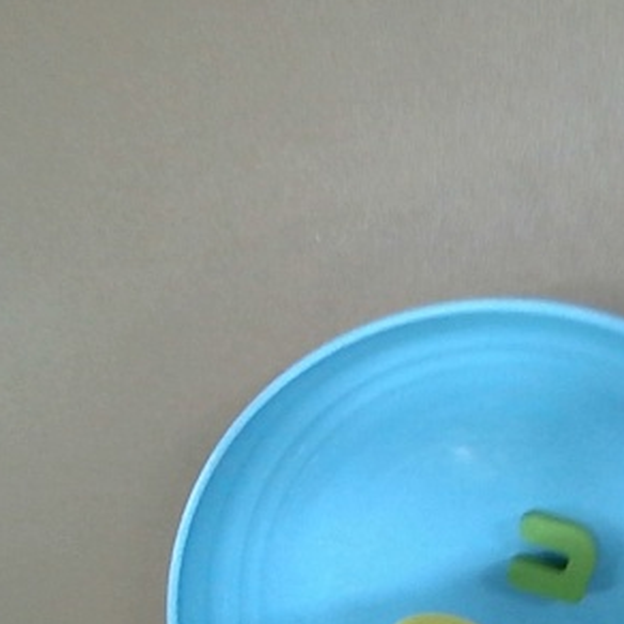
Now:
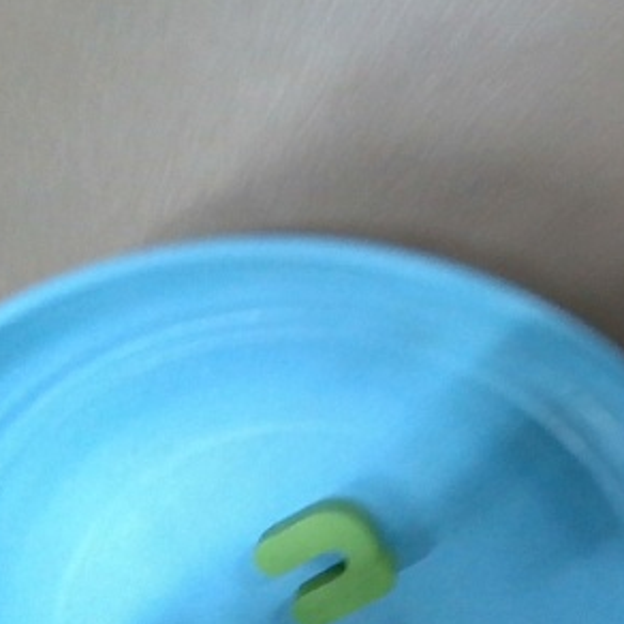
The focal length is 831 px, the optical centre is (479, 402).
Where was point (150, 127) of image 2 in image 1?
[566, 233]
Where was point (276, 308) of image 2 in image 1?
[604, 378]
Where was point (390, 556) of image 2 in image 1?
[594, 570]
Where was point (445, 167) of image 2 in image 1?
out of view
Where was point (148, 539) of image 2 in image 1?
[439, 490]
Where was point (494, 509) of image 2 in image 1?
out of view
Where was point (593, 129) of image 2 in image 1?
out of view
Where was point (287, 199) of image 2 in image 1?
out of view
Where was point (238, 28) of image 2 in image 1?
out of view
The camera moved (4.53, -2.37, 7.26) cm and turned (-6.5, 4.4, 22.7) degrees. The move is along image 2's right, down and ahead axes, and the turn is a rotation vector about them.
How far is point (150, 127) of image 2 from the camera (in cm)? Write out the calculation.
Same point in image 1: (566, 233)
Lens distortion: small
Without the rotation = (566, 233) rotated by (6.5, -4.4, -22.7) degrees = (412, 126)
Parallax in x = 412 - 150 = 262 px
Pixels from centre = 412 - 479 = -67 px
Depth = (focal length * move right - pixels from centre * move ahead) / parallax = (831 * 4.53 - (-67) * 7.26) / 262 = (3764.43 - (-486.42)) / 262 = 4250.85 / 262 = 16.2 cm
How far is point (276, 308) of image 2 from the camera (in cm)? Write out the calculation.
Same point in image 1: (604, 378)
Lens distortion: small
Without the rotation = (604, 378) rotated by (6.5, -4.4, -22.7) degrees = (505, 252)
Parallax in x = 505 - 276 = 229 px
Pixels from centre = 505 - 479 = 26 px
Depth = (focal length * move right - pixels from centre * move ahead) / parallax = (831 * 4.53 - 26 * 7.26) / 229 = (3764.43 - 188.76) / 229 = 3575.67 / 229 = 15.6 cm
